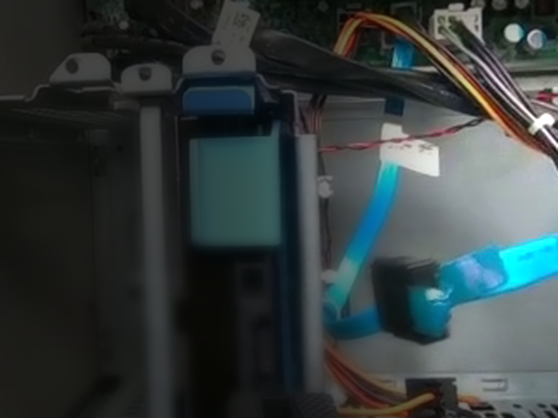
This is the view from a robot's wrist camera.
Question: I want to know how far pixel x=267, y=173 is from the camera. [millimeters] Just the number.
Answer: 162

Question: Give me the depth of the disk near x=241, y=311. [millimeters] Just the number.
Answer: 169

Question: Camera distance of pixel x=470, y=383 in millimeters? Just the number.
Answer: 323

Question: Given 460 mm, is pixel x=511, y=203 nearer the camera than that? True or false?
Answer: true

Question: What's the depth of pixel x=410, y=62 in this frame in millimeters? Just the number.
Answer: 260

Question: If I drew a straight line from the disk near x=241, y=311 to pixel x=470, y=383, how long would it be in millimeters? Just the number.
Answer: 189

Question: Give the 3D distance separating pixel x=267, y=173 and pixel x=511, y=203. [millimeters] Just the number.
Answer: 191

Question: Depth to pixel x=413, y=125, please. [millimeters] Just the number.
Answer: 257

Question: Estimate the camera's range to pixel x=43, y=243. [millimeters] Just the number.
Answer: 254

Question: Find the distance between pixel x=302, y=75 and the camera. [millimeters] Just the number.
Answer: 239

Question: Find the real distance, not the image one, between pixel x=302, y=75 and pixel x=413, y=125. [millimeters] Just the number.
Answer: 48

